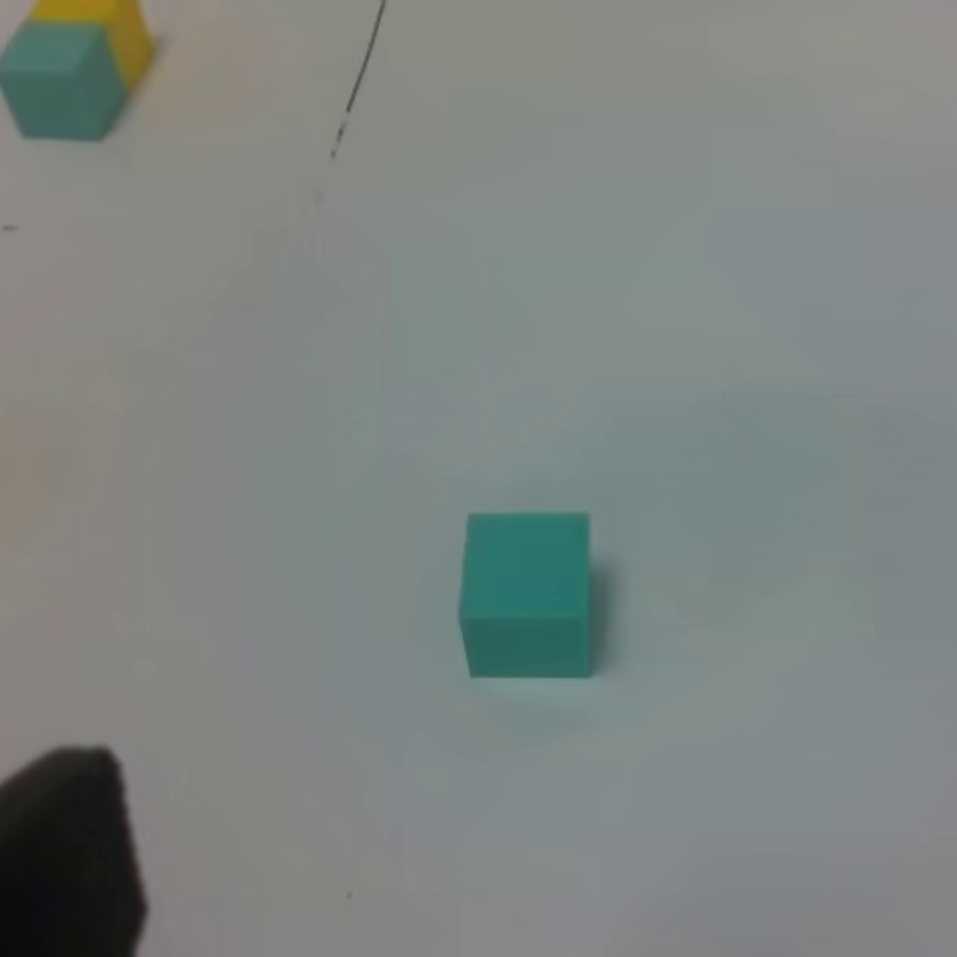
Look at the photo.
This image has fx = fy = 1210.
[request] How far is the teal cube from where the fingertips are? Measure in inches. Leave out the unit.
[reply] 10.2
